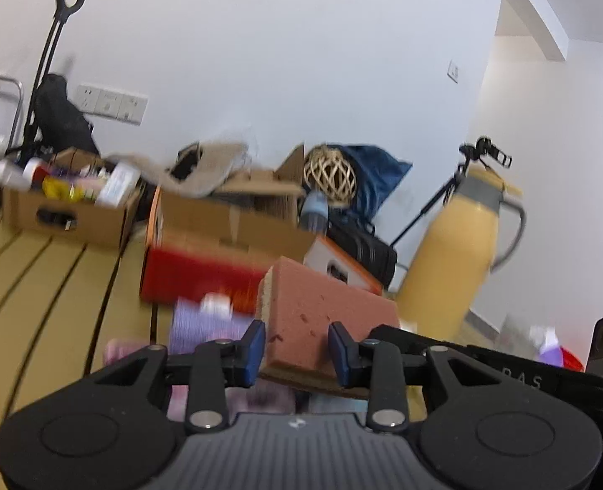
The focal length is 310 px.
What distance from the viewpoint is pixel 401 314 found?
1.728ft

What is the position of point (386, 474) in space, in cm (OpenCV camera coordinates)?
(1.5, 4.0, 4.2)

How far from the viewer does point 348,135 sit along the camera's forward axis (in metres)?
1.15

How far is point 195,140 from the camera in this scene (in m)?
0.95

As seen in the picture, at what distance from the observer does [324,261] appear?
0.56m

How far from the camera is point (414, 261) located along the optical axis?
53.2 centimetres

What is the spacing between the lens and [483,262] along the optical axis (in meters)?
0.46

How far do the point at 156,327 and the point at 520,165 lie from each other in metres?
2.55

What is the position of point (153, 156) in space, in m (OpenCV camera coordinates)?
(-0.485, -0.295, 0.915)

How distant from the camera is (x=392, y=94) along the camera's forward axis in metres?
1.14

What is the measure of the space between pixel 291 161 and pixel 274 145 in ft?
0.86

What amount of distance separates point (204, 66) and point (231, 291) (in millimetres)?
862

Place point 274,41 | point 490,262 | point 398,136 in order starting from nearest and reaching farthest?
point 490,262, point 274,41, point 398,136

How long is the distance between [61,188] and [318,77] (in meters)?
0.93

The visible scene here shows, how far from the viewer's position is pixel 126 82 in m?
0.78

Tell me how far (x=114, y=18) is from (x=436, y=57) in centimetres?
131.7

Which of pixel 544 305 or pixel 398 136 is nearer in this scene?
pixel 398 136

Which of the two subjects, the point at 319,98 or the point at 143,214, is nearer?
the point at 143,214

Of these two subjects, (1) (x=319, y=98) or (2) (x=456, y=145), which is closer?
(1) (x=319, y=98)

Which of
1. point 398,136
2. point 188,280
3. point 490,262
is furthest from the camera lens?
point 398,136

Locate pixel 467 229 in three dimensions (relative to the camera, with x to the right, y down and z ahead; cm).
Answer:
(27.2, -2.6, 45.8)

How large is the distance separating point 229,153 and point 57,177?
43.3cm

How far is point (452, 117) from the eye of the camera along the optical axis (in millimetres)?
1299
